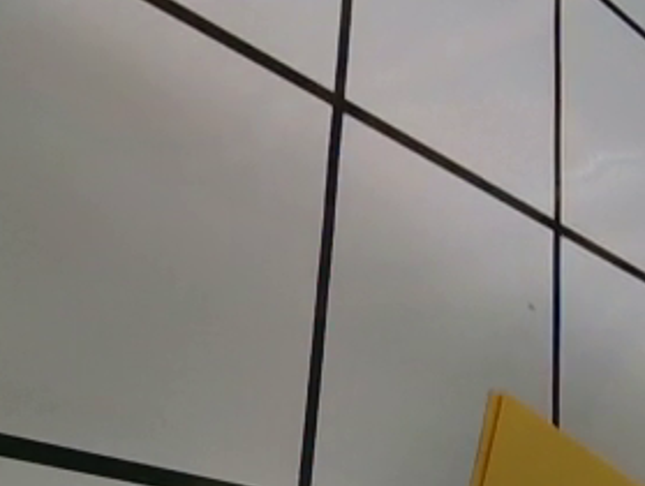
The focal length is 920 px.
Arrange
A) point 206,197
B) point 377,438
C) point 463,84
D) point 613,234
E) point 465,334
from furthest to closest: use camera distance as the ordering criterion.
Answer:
point 613,234, point 463,84, point 465,334, point 377,438, point 206,197

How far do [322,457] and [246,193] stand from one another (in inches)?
2.43

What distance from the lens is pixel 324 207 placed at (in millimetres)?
224

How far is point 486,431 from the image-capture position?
254 millimetres

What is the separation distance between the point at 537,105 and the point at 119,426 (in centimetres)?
19.0

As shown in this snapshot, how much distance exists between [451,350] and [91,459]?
0.115m

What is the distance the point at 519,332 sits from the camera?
0.899ft

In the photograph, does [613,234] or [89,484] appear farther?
[613,234]

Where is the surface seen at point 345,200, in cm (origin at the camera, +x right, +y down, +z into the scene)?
(0.5, -1.0, 23.0)

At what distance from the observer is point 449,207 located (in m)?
0.261

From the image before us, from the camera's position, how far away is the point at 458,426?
0.805 ft

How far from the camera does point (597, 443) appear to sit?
0.294m

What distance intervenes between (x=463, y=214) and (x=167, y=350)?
11.3cm

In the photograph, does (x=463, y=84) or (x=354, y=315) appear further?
(x=463, y=84)

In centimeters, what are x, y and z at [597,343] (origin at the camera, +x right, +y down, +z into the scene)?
(8.6, 3.2, 30.5)

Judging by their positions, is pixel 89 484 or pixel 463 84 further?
pixel 463 84

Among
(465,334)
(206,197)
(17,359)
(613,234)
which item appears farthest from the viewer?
(613,234)

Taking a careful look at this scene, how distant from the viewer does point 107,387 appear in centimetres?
16.9

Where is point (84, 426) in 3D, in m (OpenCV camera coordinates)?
(-0.044, 0.034, 0.164)

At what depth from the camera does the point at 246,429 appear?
0.632ft

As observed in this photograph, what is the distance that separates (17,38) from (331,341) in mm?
98

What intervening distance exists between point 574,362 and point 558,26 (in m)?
0.115

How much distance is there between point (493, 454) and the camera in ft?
0.832
